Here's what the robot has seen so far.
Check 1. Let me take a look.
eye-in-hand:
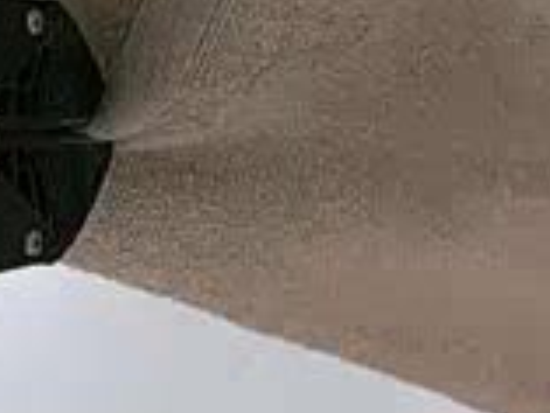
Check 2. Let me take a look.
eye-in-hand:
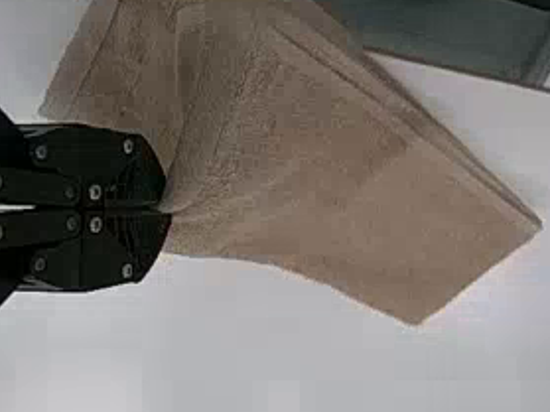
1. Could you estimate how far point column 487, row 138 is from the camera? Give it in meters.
~0.347 meters
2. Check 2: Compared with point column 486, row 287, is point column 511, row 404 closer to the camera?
no
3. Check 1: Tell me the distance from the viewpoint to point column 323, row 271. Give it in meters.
~0.289 meters
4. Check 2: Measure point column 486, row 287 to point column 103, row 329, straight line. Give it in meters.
~0.415 meters
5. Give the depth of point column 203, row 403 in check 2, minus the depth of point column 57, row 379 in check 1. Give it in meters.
0.200 meters
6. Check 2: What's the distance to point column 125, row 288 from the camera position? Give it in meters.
~0.420 meters
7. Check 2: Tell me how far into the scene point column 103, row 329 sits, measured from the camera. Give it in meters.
~0.453 meters
